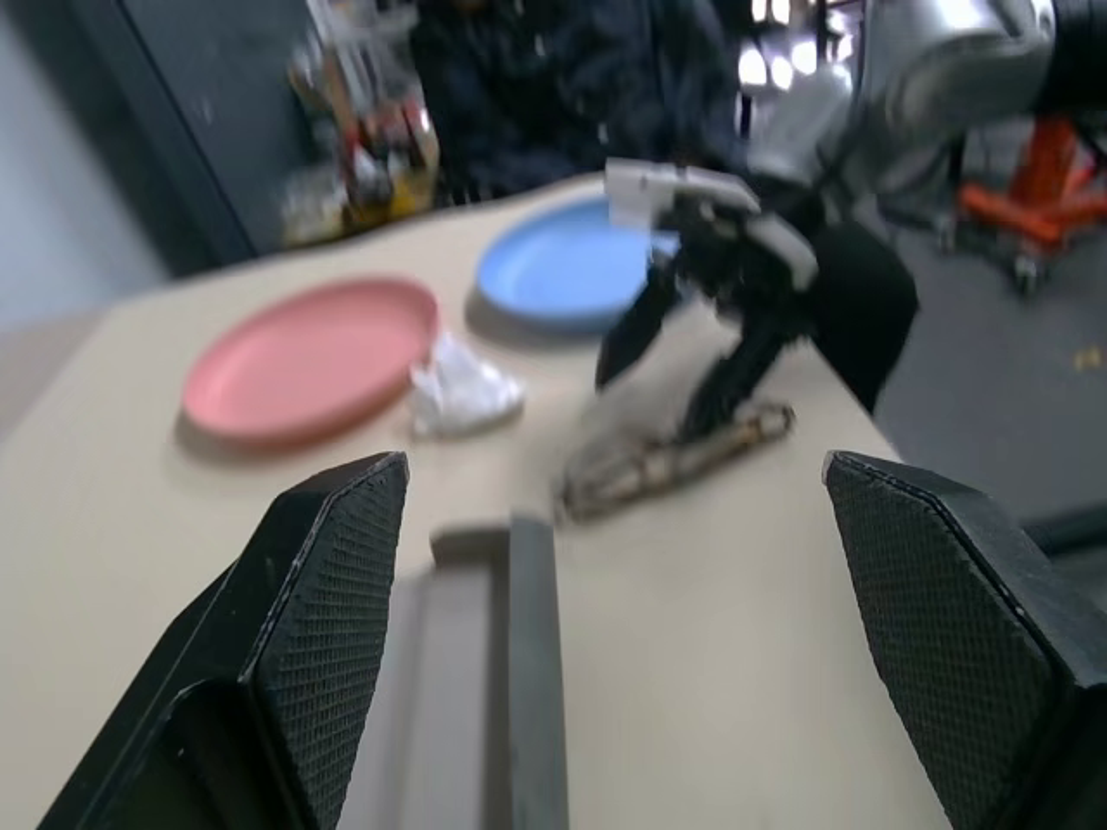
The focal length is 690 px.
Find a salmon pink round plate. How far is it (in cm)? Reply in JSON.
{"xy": [324, 358], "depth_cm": 50.9}
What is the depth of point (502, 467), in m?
0.376
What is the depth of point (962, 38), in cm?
29.5
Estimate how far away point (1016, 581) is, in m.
0.064
